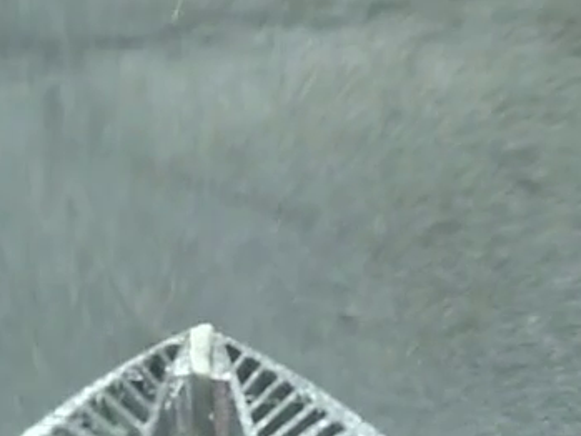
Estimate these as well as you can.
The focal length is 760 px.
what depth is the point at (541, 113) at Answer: 18 cm
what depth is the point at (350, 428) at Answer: 10 cm
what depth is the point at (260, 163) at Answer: 19 cm
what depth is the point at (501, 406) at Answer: 17 cm
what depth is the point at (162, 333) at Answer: 18 cm
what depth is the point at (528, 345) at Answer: 17 cm
